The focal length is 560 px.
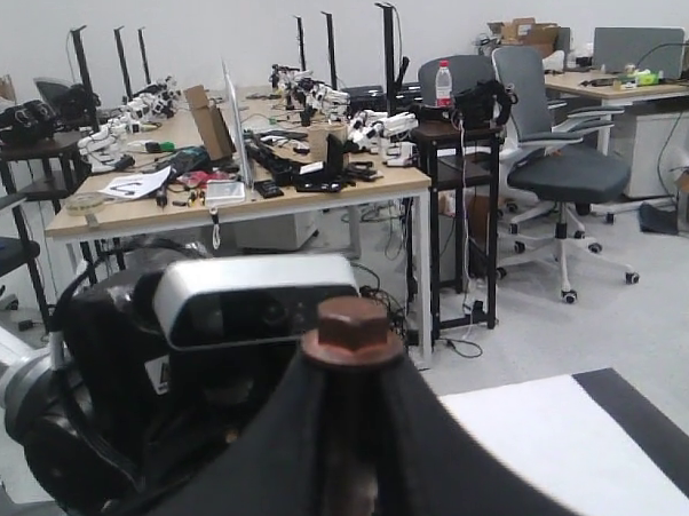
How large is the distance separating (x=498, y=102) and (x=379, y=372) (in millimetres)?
2067

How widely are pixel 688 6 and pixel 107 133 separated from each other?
4341 mm

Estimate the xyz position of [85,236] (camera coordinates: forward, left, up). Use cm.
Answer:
(166.8, 76.2, 6.5)

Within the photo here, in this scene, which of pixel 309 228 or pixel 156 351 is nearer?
pixel 156 351

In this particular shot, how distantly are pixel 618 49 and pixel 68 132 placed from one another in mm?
3151

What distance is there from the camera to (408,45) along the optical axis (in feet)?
13.920

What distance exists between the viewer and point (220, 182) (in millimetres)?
1911

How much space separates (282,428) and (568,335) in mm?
2306

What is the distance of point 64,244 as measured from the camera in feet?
5.520

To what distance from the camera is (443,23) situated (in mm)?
4211

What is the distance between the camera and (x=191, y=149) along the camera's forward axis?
2.285 meters

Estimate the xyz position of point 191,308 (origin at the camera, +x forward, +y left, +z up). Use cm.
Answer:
(19.1, 5.1, -1.7)

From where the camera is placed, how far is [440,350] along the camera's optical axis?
7.147 ft

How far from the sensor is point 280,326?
0.679 feet

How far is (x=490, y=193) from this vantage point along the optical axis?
2.159m

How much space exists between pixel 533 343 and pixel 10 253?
84.20 inches

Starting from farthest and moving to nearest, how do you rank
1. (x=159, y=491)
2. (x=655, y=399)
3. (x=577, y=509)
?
(x=655, y=399) > (x=577, y=509) > (x=159, y=491)

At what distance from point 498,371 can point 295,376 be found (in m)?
2.050

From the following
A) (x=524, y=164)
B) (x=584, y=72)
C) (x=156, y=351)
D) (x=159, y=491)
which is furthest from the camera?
(x=584, y=72)

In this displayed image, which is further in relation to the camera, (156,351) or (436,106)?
(436,106)

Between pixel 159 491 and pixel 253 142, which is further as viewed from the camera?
pixel 253 142

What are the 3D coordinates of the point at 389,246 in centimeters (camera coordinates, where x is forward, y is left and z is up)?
(308.6, -25.0, 6.4)

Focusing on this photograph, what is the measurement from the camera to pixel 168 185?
196.3 cm
